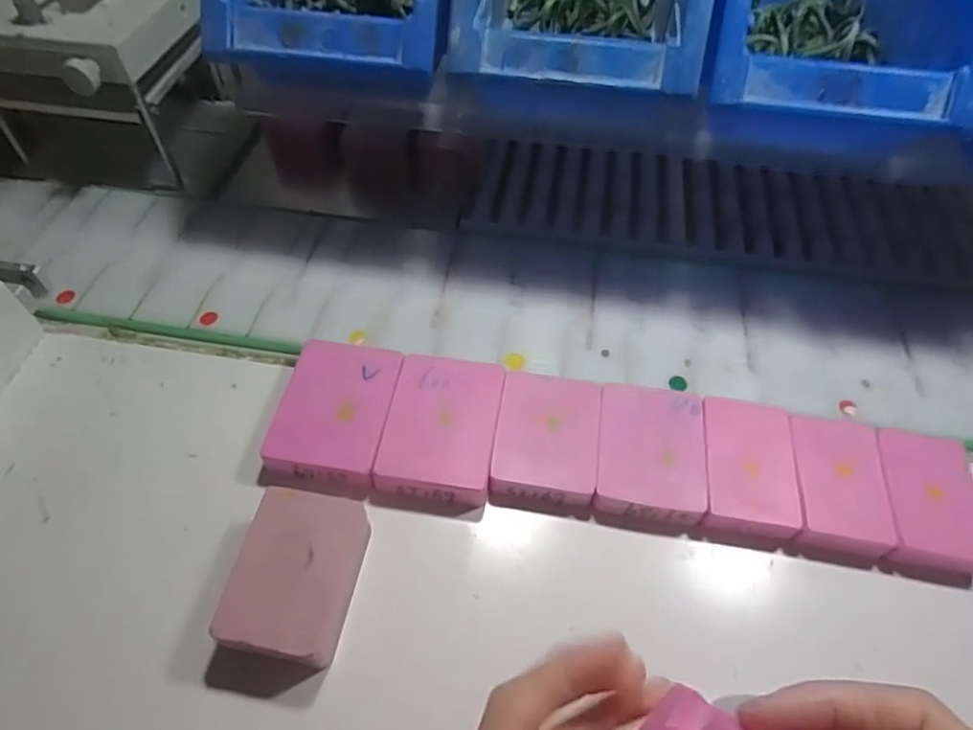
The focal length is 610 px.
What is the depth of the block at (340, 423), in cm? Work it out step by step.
Opposite edges: (347, 344), (313, 479)
True size ~ 7.6 cm
Apparent size = sqrt((347 - 313)**2 + (479 - 344)**2) = 139 px
Distance from the camera = focal length * true size / apparent size = 610 * 7.6 / 139 = 33.4 cm
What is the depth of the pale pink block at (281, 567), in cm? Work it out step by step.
Opposite edges: (317, 494), (267, 656)
True size ~ 7.8 cm
Apparent size = sqrt((317 - 267)**2 + (656 - 494)**2) = 170 px
Distance from the camera = focal length * true size / apparent size = 610 * 7.8 / 170 = 28.0 cm
